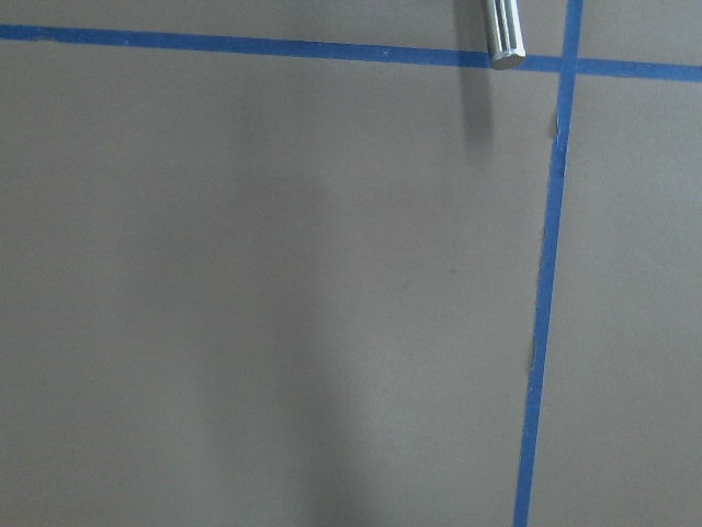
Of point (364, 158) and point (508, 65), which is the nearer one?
point (508, 65)

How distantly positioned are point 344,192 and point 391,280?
66 millimetres

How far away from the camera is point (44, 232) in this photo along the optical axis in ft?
1.127

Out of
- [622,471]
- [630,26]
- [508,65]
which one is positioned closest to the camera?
[508,65]

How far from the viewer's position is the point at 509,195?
33.6cm

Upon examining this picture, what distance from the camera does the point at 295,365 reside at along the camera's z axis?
13.71 inches

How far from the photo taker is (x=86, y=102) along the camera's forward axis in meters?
0.335

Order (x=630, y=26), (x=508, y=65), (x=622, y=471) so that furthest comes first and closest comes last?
(x=622, y=471)
(x=630, y=26)
(x=508, y=65)

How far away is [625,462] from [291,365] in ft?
0.792

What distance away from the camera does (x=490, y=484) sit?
13.91 inches

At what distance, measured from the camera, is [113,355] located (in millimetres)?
350

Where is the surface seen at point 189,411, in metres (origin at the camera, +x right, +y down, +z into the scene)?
(-0.113, 0.104, 0.352)

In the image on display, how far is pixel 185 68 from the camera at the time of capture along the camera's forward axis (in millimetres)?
332

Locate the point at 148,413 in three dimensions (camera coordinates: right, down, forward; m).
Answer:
(-0.142, 0.105, 0.353)

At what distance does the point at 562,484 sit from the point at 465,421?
82 mm

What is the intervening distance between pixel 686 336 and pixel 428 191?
7.91 inches

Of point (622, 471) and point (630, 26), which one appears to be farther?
point (622, 471)

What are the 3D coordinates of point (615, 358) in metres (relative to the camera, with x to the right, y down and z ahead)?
(0.179, 0.066, 0.345)

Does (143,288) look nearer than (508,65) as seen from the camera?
No

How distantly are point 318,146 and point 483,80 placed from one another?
0.115m

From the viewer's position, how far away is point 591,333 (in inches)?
13.52

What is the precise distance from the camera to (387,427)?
0.351 metres

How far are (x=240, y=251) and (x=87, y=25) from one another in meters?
0.178
